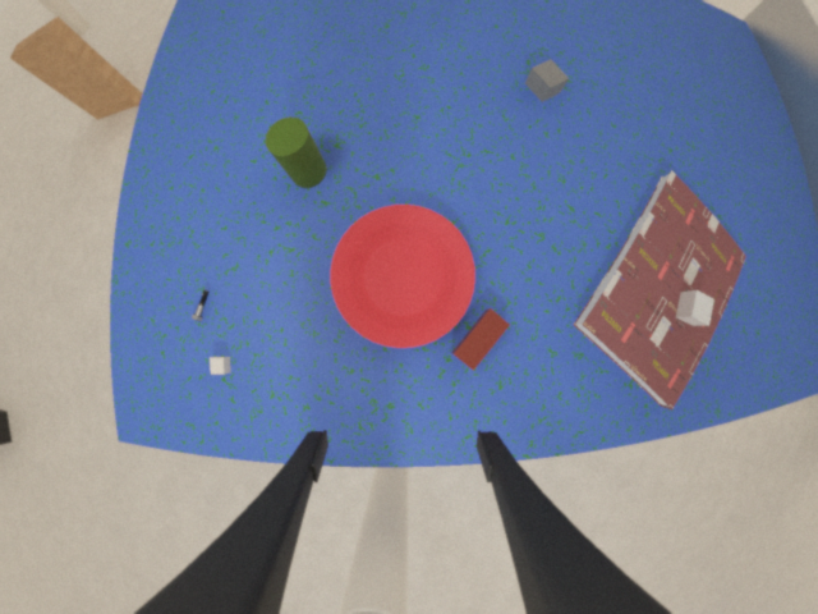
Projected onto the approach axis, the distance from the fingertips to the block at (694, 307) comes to 22.0 cm.
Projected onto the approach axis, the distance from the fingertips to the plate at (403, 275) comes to 28.5 cm.
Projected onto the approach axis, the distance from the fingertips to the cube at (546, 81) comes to 32.0 cm.
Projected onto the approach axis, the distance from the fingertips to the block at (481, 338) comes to 24.8 cm.
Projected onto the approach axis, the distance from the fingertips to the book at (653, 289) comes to 25.7 cm.
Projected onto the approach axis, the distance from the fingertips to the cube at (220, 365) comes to 24.8 cm.
